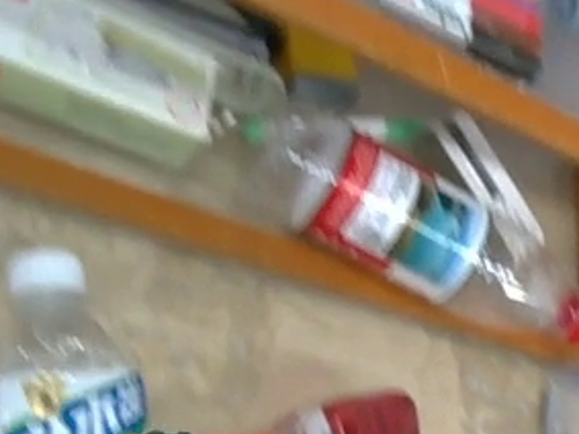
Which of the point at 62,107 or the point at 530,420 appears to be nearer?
the point at 62,107

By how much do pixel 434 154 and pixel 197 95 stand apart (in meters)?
0.155

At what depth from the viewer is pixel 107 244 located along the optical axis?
1.548 feet

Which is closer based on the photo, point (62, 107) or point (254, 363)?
point (62, 107)

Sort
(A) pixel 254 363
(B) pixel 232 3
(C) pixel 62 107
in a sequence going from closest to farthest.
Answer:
1. (C) pixel 62 107
2. (A) pixel 254 363
3. (B) pixel 232 3

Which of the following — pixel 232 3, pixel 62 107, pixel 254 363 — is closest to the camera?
pixel 62 107

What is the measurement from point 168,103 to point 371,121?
0.467ft

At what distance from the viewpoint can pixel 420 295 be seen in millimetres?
510

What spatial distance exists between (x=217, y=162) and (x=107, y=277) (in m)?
0.086

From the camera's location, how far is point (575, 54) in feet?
1.469

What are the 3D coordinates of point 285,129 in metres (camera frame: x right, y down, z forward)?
(0.000, -0.045, 0.481)

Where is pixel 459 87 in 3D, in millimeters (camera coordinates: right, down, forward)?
(77, -59, 399)

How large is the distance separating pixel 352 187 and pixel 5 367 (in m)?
0.179

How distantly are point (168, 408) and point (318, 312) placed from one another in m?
0.104

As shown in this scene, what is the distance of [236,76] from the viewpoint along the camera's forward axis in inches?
19.14

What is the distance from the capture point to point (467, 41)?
0.403 metres

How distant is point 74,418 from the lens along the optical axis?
363 millimetres

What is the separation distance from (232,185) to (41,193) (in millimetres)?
99

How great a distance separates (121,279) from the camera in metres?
0.468

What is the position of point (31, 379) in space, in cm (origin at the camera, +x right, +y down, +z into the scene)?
(-9.7, 6.4, 36.6)

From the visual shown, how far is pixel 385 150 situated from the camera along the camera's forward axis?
0.471m

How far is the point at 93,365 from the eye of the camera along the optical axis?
376 mm
